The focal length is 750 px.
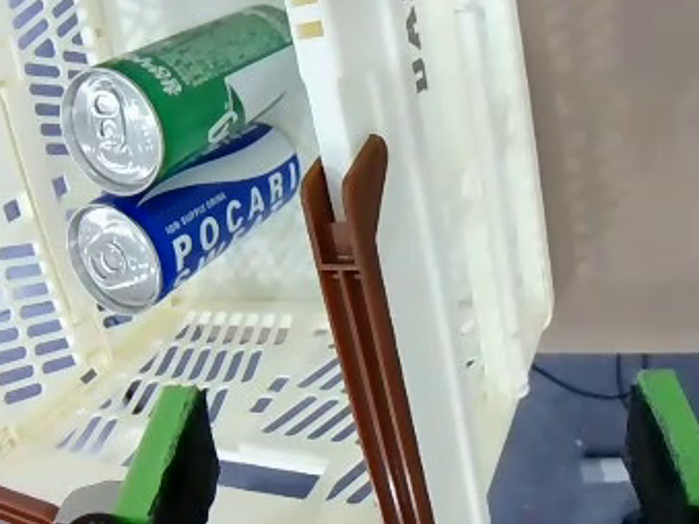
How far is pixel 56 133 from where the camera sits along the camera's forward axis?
1.272ft

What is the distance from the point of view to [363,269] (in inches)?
6.84

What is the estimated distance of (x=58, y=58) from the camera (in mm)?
385

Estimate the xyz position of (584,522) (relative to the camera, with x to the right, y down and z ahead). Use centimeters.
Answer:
(53.9, 62.5, 163.5)

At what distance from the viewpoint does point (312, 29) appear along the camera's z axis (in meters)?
0.160

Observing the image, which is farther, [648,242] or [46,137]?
[46,137]

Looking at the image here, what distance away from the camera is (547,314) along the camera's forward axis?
0.366 m

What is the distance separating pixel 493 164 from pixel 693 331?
0.520ft

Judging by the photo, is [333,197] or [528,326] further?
[528,326]

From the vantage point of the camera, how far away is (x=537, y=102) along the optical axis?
0.341m

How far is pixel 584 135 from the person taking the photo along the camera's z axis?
339mm

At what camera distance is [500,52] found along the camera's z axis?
1.001 feet

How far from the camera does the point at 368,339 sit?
0.183 meters

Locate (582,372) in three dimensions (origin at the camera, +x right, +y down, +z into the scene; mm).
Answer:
(473, 232, 1475)

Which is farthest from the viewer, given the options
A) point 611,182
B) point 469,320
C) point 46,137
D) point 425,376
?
point 46,137

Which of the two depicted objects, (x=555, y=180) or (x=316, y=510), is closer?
(x=316, y=510)

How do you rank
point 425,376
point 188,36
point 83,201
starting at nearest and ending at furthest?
point 425,376
point 188,36
point 83,201

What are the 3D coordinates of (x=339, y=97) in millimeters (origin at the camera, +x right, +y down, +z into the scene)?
(-3, -37, 165)

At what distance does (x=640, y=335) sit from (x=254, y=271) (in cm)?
22.6

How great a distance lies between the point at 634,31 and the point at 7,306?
33.3cm

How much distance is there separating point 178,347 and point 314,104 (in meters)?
0.293

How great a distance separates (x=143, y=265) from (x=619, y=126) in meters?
0.224

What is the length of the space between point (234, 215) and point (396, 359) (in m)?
0.181
